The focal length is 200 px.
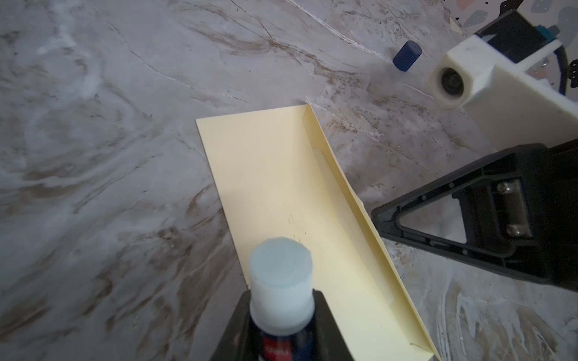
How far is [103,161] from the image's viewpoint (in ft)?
0.437

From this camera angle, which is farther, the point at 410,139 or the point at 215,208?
the point at 410,139

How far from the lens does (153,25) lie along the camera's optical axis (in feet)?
0.615

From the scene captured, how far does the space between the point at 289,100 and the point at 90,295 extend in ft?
0.646

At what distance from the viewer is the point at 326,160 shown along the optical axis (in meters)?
0.186

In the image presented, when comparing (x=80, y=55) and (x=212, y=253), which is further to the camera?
(x=80, y=55)

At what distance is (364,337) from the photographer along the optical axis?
13.9 cm

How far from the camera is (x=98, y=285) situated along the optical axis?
0.361 feet

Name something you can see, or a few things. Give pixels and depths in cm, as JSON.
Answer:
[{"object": "glue stick", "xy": [281, 274], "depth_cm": 6.6}]

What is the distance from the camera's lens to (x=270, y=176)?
0.164 metres

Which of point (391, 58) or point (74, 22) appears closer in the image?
point (74, 22)

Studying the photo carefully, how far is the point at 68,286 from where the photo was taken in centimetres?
10.7

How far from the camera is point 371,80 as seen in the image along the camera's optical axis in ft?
0.835

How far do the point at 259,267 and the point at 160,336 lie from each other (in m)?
0.088

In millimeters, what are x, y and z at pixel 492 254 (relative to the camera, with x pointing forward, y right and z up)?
(106, 109, -32)

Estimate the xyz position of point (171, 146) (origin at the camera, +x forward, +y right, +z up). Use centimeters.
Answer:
(15.0, -8.4, 3.0)

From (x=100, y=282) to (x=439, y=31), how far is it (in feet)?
1.864

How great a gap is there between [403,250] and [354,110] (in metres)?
0.142
